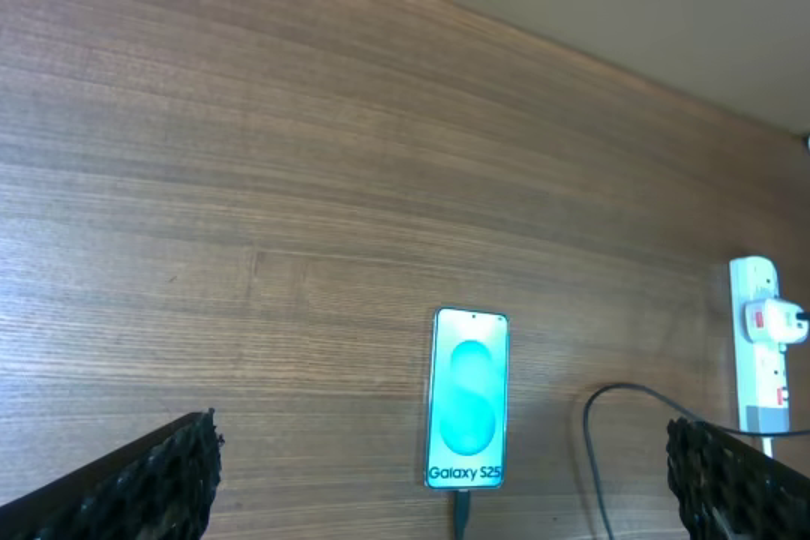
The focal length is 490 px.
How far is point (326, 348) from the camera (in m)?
0.38
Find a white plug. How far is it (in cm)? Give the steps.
Position in the image: (774, 324)
Edge pixels: (746, 321), (807, 321)
Size in pixels = 807 - 746 = 61 px
Actual size ≈ 6.5 cm
Distance from the camera = focal length * actual size / size in pixels = 490 * 6.5 / 61 = 52.2 cm
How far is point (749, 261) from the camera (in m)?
0.57
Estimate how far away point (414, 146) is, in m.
0.44
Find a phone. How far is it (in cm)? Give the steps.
Position in the image: (471, 332)
Edge pixels: (464, 487), (470, 310)
Size in pixels = sqrt((470 - 464)^2 + (487 - 310)^2) = 177 px
Actual size ≈ 14.4 cm
Distance from the camera = focal length * actual size / size in pixels = 490 * 14.4 / 177 = 39.9 cm
